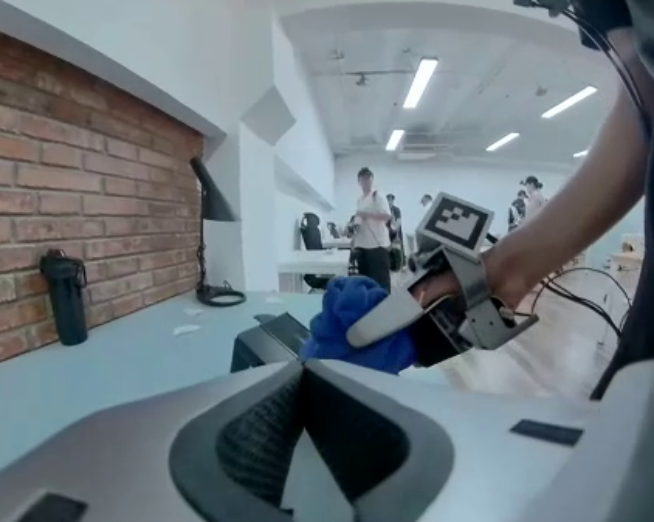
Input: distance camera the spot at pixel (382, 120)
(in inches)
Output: 174.3 inches.
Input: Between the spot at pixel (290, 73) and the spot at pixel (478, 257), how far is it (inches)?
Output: 56.5 inches.
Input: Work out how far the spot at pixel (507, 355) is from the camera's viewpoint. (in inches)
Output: 74.5 inches.
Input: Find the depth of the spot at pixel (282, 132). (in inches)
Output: 47.2 inches.
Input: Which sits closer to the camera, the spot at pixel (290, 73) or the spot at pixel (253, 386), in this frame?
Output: The spot at pixel (253, 386).
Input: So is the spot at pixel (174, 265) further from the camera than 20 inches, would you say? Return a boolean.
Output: True
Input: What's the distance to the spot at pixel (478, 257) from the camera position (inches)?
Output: 7.7 inches.
